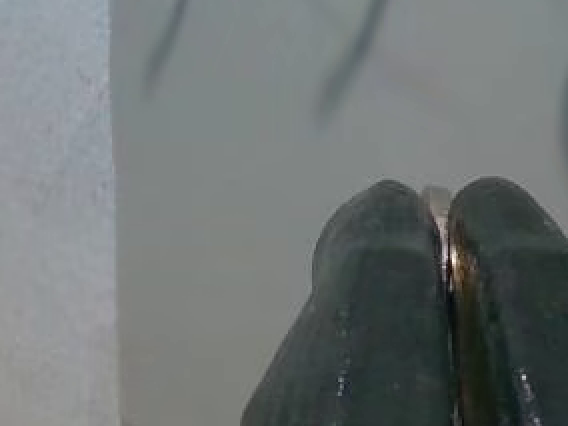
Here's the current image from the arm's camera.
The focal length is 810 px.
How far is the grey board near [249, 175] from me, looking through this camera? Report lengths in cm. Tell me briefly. I'd estimate 21.2 cm.
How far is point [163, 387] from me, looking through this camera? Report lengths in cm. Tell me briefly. I'd estimate 26.9 cm.
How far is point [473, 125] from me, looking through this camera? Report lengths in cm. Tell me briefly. I'd estimate 15.6 cm.
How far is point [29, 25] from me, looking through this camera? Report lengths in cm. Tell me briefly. I'd estimate 29.0 cm.
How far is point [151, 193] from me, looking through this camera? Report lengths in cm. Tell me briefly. I'd estimate 25.0 cm.
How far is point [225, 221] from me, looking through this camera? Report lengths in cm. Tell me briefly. I'd estimate 22.4 cm.
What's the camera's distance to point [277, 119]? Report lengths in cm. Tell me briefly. Roughly 19.9 cm.
